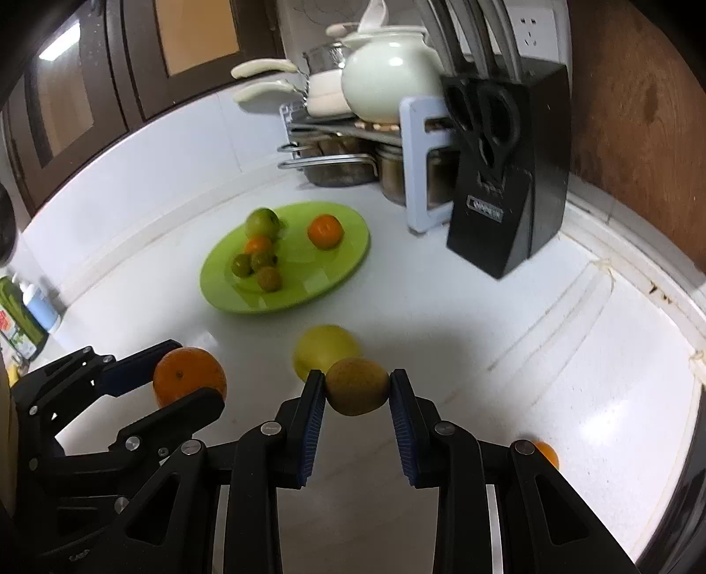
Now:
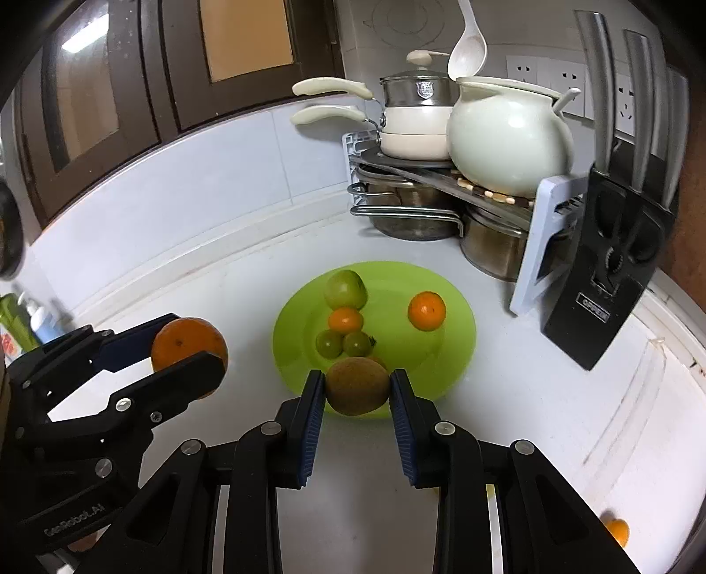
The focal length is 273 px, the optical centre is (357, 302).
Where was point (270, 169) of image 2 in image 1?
[219, 143]
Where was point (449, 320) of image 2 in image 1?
[347, 239]
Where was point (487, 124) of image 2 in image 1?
[363, 68]
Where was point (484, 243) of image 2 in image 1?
[394, 177]
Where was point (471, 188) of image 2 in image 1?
[364, 125]
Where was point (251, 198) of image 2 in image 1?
[204, 169]
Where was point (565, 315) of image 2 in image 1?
[462, 223]
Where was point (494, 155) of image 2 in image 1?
[372, 91]
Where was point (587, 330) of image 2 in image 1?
[486, 235]
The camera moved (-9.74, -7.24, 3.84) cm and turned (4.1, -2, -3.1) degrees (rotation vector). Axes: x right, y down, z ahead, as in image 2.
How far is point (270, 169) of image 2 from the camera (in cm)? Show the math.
Match in image 1: (219, 143)
Lens distortion: too large to triangulate
Depth by eye ≈ 44.7 cm
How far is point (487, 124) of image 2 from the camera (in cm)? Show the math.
Match in image 1: (363, 68)
Lens distortion: too large to triangulate
Depth by eye ≈ 20.0 cm
